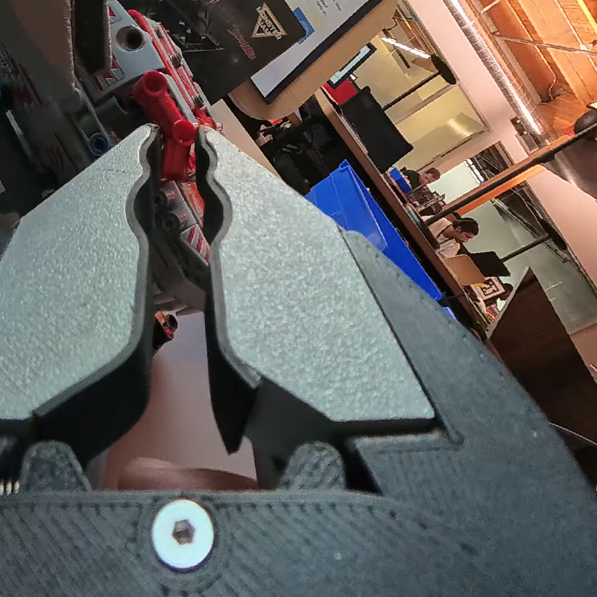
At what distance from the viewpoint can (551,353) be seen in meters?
1.01

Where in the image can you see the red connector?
(167, 131)

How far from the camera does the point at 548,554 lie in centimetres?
6.7

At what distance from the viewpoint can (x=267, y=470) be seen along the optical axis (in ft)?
0.68

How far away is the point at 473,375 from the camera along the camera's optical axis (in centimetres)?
8.1

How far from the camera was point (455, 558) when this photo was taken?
60 mm

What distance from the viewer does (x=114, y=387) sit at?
0.07 meters

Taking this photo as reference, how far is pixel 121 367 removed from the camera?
0.07m

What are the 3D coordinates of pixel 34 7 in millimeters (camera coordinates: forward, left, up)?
(85, 53, 58)

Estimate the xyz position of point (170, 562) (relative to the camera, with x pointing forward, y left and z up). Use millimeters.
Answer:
(54, 13, -24)

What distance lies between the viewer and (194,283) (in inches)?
6.28
